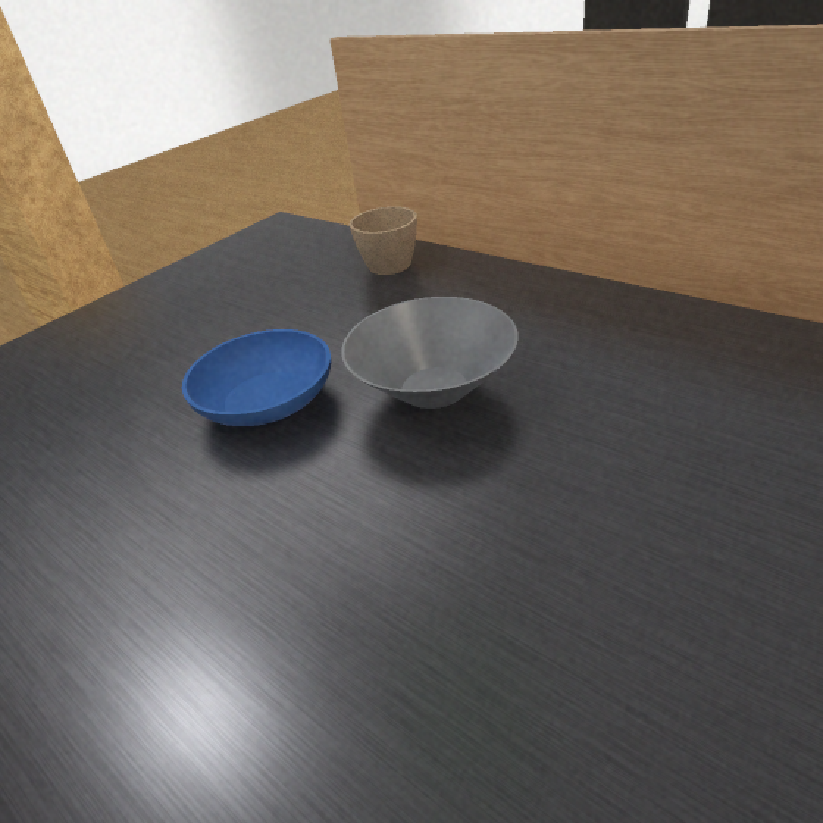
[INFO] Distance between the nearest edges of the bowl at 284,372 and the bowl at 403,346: 1.0 in
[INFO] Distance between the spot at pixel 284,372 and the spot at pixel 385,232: 9.9 in
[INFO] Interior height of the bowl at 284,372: 1.4 in
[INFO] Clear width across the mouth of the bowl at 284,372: 5.8 in
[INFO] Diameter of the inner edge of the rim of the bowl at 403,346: 6.7 in
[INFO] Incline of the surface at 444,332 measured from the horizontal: 48°
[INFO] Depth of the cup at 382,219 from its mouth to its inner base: 2.5 in
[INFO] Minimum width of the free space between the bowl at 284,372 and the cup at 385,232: 8.0 in
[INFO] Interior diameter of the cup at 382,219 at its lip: 3.4 in
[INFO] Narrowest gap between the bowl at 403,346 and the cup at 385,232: 7.2 in
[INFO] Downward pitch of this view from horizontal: 38°
